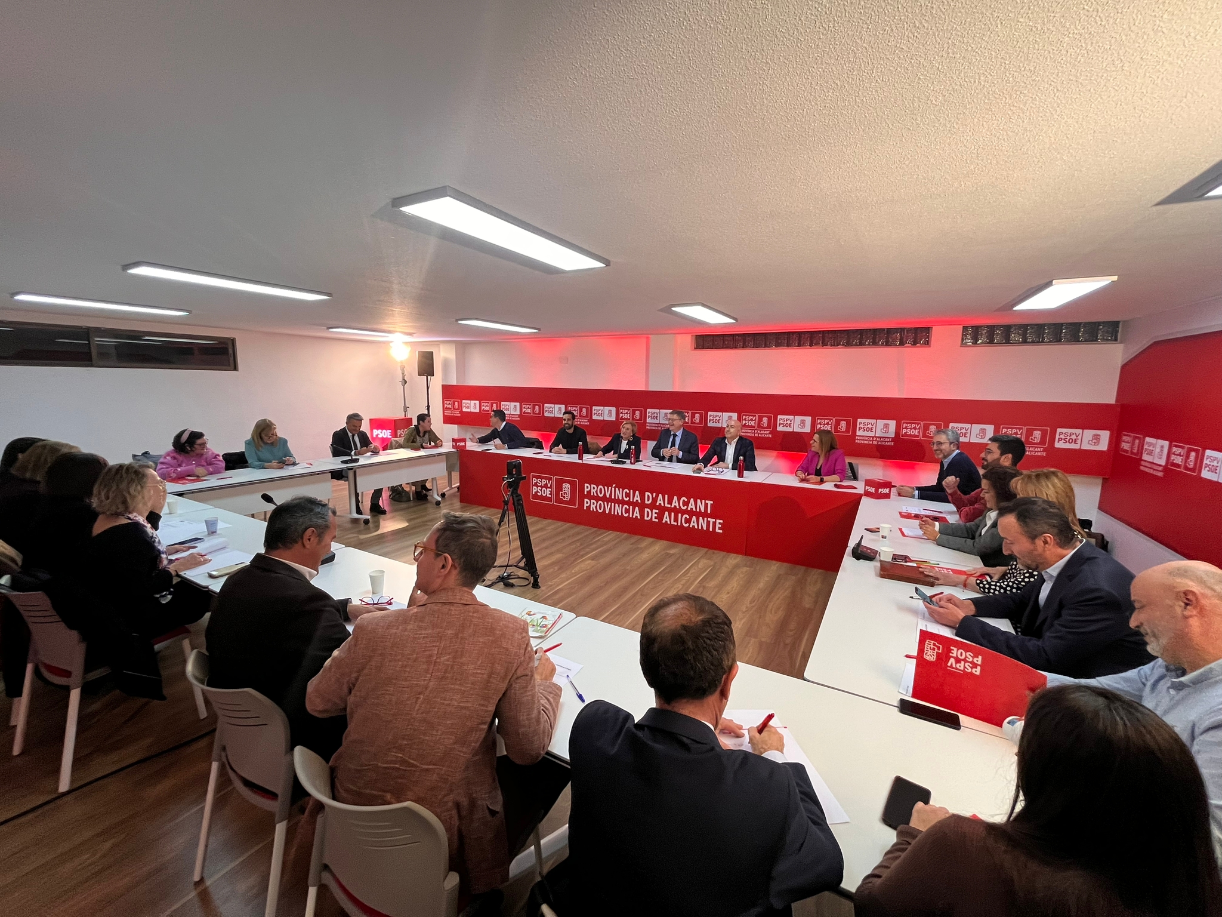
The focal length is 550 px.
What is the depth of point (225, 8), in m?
1.096
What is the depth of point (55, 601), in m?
1.865
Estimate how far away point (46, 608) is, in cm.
187.3
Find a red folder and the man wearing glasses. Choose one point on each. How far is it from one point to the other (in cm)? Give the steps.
Red folder: pixel (972, 679), depth ≈ 152.6 cm
Man wearing glasses: pixel (449, 707), depth ≈ 130.0 cm
Difference across the image ≈ 138.3 cm
Depth difference = 152.6 − 130.0 = 22.6 cm
Straight-line distance = √(difference across the image² + depth difference²) = √(138.3² + 22.6²) = 140.1 cm
